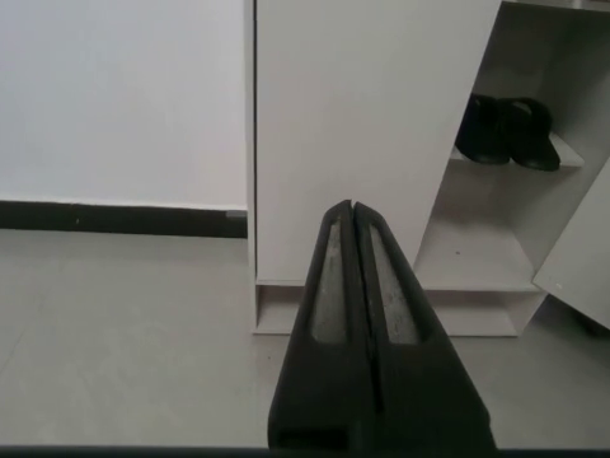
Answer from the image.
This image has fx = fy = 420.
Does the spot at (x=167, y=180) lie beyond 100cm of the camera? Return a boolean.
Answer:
False
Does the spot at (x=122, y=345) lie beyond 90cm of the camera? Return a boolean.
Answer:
False
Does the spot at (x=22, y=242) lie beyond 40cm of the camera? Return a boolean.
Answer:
True
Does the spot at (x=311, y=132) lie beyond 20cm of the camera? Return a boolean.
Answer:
True
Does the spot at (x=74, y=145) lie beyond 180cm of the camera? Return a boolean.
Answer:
False
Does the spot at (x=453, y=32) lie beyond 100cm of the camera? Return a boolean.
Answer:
False
